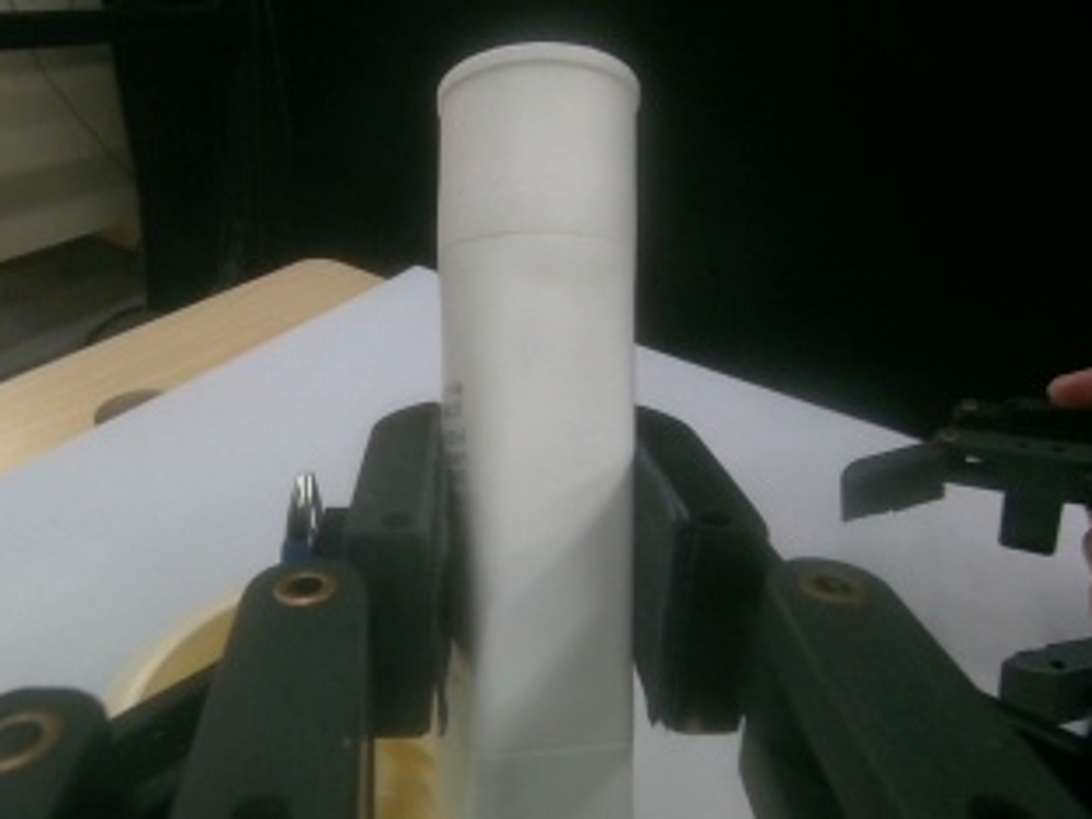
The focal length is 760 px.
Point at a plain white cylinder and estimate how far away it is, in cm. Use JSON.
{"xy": [537, 204], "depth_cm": 8.6}
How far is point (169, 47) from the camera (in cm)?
127.4
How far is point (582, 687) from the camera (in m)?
0.09
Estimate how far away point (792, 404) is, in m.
0.48
